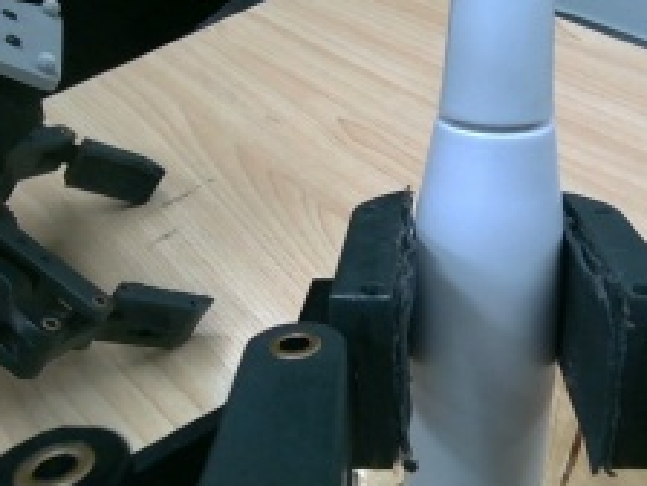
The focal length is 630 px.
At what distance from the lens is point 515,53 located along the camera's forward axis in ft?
0.255

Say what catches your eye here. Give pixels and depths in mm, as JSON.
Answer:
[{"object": "white tapered handle", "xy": [498, 76], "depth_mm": 79}]

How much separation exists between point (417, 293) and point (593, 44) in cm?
36.0

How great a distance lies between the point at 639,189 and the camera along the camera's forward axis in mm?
290

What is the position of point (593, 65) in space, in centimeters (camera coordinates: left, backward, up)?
(-16.9, -36.8, 11.2)

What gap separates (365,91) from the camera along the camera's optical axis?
1.244ft

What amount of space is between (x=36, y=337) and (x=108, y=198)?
0.475ft

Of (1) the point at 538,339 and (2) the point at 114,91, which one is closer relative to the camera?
(1) the point at 538,339

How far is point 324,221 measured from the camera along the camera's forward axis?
12.11 inches

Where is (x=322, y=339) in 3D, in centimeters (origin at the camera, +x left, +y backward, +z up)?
(0.0, -7.3, -1.1)

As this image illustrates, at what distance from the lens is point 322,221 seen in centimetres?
30.8

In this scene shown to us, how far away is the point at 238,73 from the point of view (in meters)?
0.412

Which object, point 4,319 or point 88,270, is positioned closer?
point 4,319

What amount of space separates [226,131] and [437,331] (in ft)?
0.980

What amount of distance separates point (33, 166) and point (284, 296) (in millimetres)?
121

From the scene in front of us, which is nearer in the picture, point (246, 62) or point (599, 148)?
point (599, 148)

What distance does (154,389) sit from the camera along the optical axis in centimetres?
26.0

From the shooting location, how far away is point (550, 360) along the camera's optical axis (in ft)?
0.305
